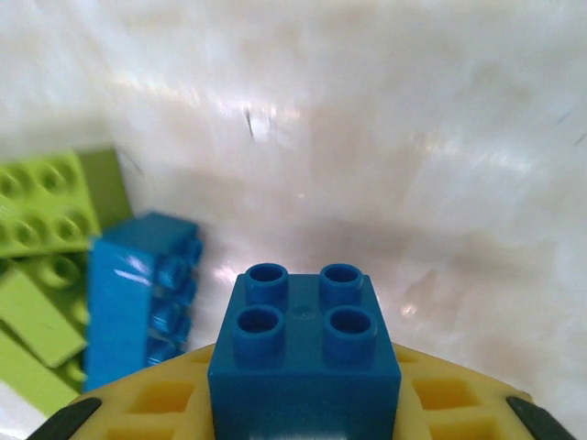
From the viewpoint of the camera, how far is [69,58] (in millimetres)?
120

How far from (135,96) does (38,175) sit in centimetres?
3.9

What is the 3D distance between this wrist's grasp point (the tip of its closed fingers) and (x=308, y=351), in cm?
3.2

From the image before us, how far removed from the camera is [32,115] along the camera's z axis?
0.419 feet

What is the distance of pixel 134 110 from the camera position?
121 mm

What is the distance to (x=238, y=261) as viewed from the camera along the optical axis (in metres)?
0.132

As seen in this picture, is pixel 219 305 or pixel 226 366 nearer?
pixel 226 366

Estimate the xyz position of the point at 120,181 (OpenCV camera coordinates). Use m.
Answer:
(-0.061, -0.015, 0.127)

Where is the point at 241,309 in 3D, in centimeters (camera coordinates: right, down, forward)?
(-1.0, 1.6, 6.9)

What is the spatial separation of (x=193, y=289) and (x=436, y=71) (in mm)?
105

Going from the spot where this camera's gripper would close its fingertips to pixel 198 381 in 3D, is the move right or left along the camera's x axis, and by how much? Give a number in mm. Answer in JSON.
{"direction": "left", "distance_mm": 19}

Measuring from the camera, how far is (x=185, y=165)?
0.124m

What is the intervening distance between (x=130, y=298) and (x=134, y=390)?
0.149 ft

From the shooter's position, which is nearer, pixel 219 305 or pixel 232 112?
pixel 232 112

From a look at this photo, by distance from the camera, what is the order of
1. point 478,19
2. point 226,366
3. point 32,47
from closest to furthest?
point 226,366 → point 478,19 → point 32,47

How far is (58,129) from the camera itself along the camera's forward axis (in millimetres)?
128

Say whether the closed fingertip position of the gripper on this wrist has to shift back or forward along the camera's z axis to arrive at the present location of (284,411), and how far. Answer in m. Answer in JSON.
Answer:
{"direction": "back", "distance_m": 0.031}

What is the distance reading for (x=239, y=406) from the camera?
6.3cm

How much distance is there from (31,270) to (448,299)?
0.136m

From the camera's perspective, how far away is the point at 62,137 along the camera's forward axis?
0.421 feet

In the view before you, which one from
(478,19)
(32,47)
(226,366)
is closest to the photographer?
(226,366)

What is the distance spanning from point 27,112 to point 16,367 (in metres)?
0.089

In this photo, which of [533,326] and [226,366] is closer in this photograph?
[226,366]

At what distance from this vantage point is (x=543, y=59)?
9.9cm

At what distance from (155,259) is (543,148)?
0.118 metres

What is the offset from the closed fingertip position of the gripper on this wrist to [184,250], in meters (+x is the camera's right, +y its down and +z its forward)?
(-0.037, -0.026, 0.027)

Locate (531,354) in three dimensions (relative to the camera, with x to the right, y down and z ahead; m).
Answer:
(0.083, 0.046, 0.125)
